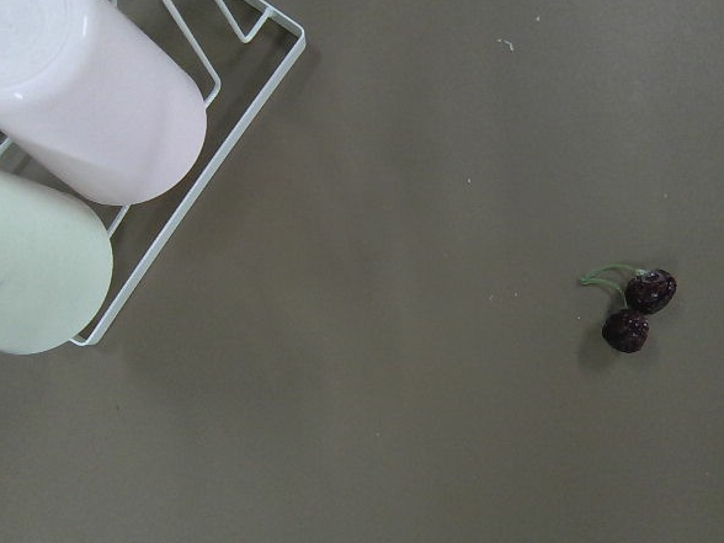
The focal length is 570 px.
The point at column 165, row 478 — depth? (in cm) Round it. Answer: 33 centimetres
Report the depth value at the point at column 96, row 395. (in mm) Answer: 336 millimetres
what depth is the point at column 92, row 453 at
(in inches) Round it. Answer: 13 inches
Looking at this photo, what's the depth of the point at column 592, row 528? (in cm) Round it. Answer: 34 centimetres
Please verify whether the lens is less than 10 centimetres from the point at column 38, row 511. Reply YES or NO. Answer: NO
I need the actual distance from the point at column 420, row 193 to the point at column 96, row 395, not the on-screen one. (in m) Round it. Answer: 0.23 metres
